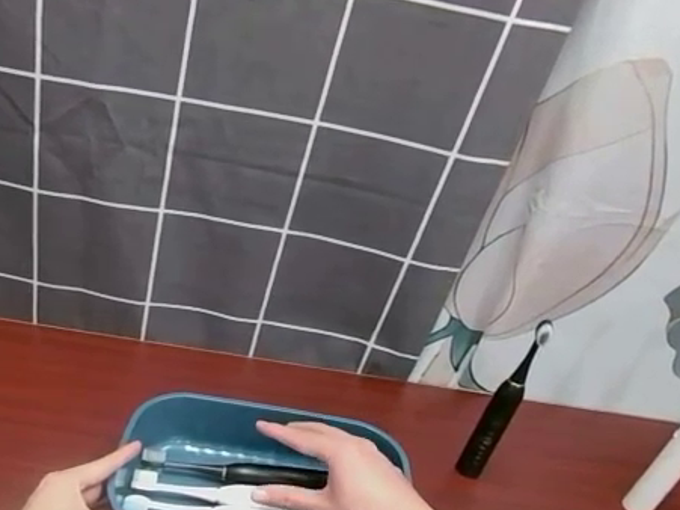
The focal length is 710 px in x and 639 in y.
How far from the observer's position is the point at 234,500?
597mm

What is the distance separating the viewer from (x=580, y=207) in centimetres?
68.7

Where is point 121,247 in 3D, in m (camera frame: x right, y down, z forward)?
(-0.224, -0.009, 0.703)

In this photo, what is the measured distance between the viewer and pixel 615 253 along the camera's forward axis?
725 millimetres

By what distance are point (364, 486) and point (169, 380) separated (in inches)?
11.51

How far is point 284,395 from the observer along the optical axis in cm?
77.0

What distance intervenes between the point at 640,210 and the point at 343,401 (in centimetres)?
35.5

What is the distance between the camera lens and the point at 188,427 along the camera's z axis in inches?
24.82

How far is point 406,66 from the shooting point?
623 millimetres

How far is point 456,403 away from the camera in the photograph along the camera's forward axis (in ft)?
2.642

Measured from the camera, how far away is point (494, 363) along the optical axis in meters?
0.781

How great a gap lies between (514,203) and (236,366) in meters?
0.345

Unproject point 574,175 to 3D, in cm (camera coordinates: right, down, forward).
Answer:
(20.1, -7.6, 67.1)

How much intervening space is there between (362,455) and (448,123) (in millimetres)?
321

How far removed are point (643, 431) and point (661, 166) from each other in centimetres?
34.1

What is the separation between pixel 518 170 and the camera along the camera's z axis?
708 millimetres

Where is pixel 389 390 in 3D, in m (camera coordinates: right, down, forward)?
(0.053, 0.170, 0.808)
